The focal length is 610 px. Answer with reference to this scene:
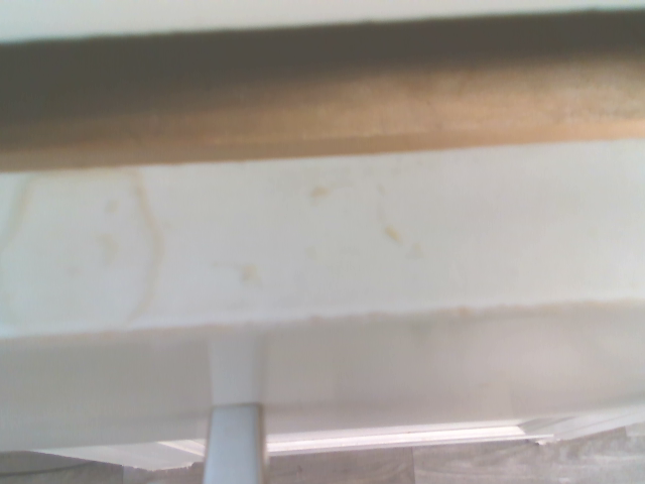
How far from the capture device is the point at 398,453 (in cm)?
86.2

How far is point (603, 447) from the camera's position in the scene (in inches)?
34.34

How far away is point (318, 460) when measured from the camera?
0.86m

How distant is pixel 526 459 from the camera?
86.2 cm

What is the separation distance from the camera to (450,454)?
0.86 metres

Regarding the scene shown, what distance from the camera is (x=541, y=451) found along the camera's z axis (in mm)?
869
